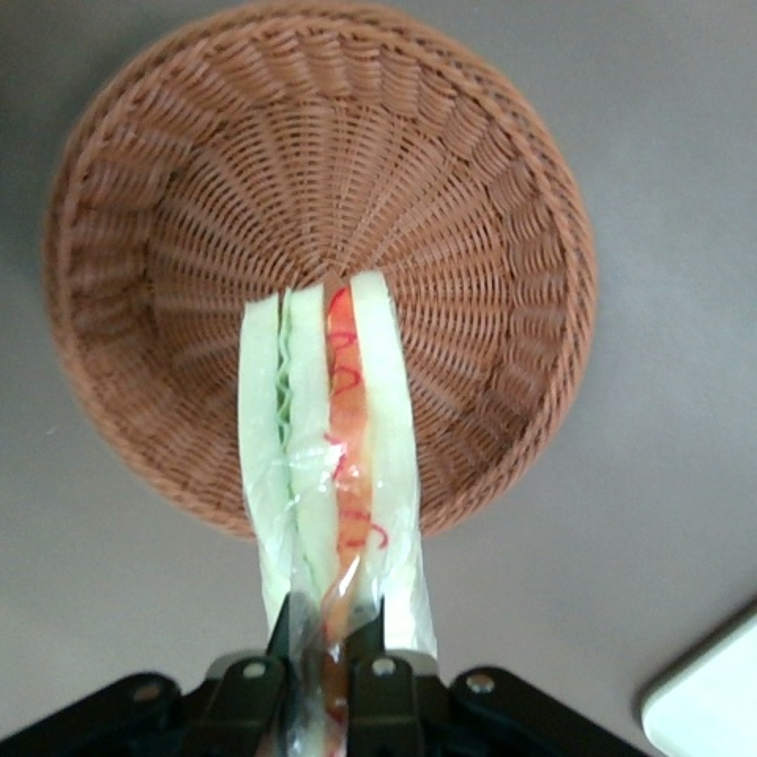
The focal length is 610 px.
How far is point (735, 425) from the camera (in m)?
0.399
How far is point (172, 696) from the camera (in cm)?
10.8
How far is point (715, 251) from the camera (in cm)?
36.3
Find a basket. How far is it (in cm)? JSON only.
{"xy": [283, 145], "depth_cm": 33.4}
